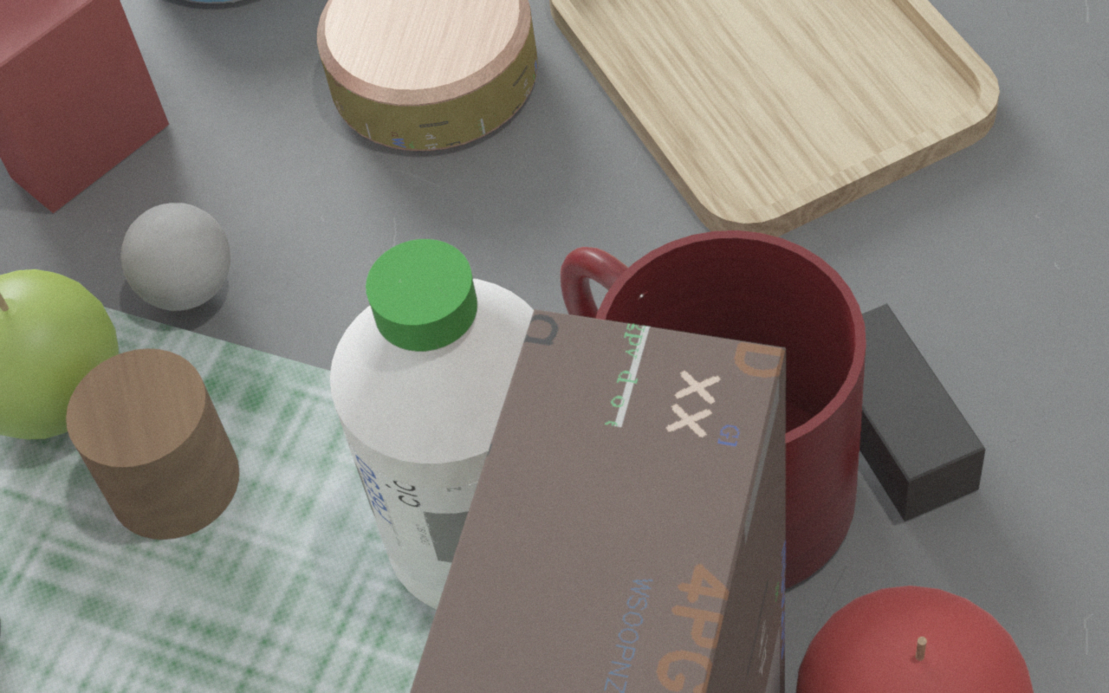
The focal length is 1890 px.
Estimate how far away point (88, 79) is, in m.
0.720
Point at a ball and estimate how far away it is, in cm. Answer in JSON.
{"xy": [175, 256], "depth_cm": 67.9}
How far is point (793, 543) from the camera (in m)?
0.595
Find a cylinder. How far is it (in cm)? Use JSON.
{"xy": [153, 443], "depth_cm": 61.7}
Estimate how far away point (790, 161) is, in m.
0.721
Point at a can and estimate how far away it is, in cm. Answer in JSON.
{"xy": [427, 68], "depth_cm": 72.4}
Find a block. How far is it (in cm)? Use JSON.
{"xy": [912, 424], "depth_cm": 62.1}
